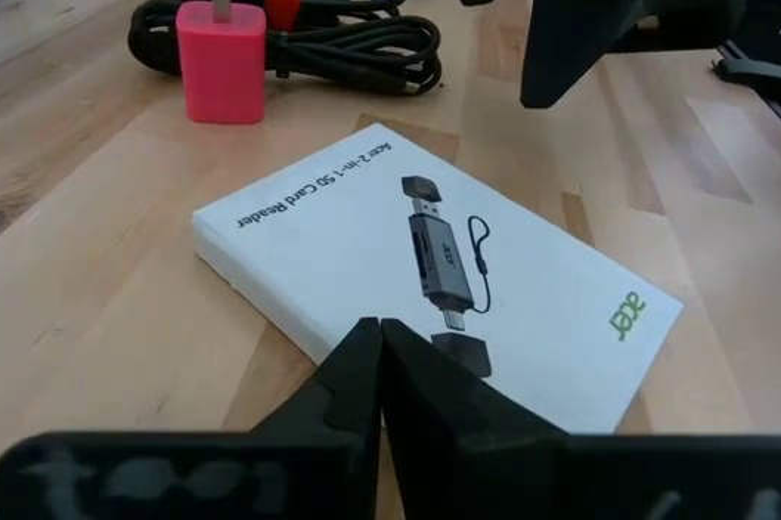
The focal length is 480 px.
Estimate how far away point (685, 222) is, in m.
0.198
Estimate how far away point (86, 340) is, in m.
0.128
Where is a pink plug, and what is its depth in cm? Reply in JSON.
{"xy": [222, 25], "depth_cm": 18.7}
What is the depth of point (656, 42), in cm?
21.9
